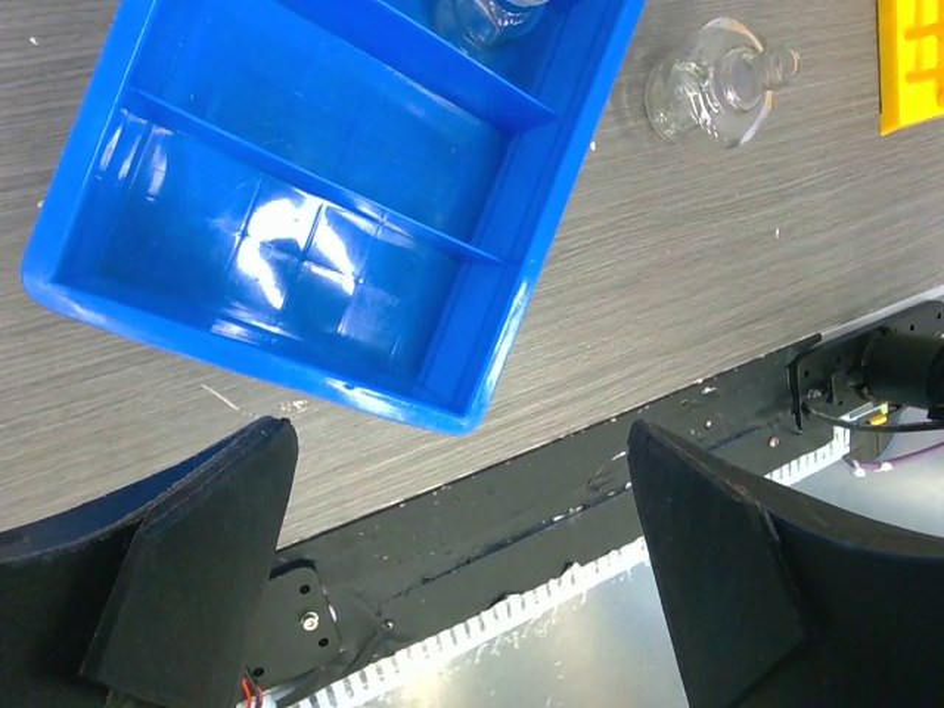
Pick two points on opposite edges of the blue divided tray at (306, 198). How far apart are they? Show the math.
Actual span ≈ 19.7 cm
Opposite edges: (100, 64), (554, 231)
Span in the image = sqrt((554 - 100)^2 + (231 - 64)^2) = 484 px
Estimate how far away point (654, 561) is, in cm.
12.9
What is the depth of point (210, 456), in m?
0.11
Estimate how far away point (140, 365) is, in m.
0.30
